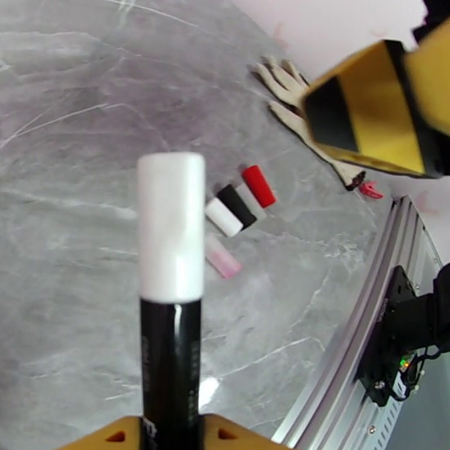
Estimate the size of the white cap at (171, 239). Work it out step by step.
Real size ≈ 3.1 cm
Endpoints: (171, 153), (171, 302)
Size in pixels = 302 − 153 = 149 px
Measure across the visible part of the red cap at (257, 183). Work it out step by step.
Real size ≈ 3.8 cm
Endpoints: (248, 167), (269, 204)
Size in pixels = √((269 − 248)² + (204 − 167)²) = 43 px
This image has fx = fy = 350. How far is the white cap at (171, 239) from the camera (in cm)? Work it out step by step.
Distance = focal length × real size / size in pixels = 350 × 3.1 / 149 = 7.3 cm
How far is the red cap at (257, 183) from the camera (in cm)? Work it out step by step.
Distance = focal length × real size / size in pixels = 350 × 3.8 / 43 = 30.9 cm
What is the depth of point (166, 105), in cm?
29.3
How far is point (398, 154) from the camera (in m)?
0.104
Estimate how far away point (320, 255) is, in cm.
32.8
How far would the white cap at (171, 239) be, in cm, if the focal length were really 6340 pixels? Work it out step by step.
Distance = focal length × real size / size in pixels = 6340 × 3.1 / 149 = 131.9 cm
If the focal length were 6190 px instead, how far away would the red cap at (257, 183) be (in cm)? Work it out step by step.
Distance = focal length × real size / size in pixels = 6190 × 3.8 / 43 = 547.0 cm
